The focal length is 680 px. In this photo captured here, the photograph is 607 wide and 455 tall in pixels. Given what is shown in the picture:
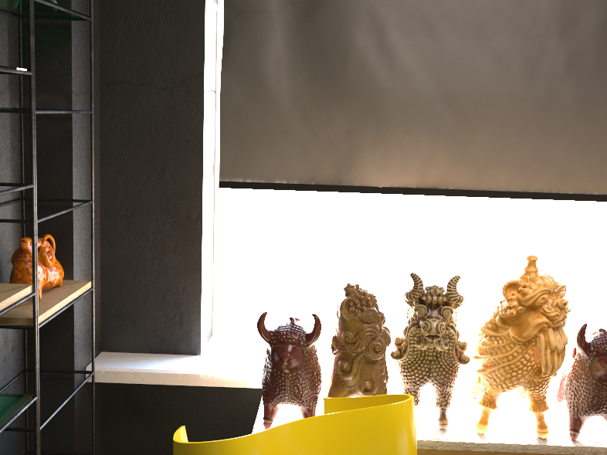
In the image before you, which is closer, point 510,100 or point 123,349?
point 510,100

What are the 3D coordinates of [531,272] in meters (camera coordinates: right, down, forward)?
(0.77, 0.15, 2.28)

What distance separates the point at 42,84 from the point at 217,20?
859mm

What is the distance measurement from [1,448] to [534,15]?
104 inches

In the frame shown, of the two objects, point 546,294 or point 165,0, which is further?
point 165,0

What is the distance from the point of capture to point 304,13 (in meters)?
2.77

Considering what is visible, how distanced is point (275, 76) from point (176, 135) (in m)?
0.49

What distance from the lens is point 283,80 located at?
2.82 meters

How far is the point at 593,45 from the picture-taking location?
274cm

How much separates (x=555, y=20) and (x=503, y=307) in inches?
49.8

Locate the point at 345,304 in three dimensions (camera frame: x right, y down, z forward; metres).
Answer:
(0.14, 0.26, 2.30)

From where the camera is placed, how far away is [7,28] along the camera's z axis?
244 centimetres

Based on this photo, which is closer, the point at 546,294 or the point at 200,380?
the point at 546,294

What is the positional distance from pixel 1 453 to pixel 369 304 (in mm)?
1469

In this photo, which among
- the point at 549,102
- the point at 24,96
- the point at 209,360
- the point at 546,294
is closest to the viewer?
the point at 546,294

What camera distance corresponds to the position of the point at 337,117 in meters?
2.83

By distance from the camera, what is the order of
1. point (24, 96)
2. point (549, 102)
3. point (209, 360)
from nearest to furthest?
point (24, 96) → point (549, 102) → point (209, 360)

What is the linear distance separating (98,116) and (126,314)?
2.82 feet

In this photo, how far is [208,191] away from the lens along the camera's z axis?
9.97 feet

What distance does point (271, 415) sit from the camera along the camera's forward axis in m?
2.42

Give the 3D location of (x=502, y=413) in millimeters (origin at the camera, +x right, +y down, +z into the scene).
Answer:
(751, 701, 2588)

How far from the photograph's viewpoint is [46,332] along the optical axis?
9.03ft

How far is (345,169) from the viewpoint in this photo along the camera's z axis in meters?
2.88
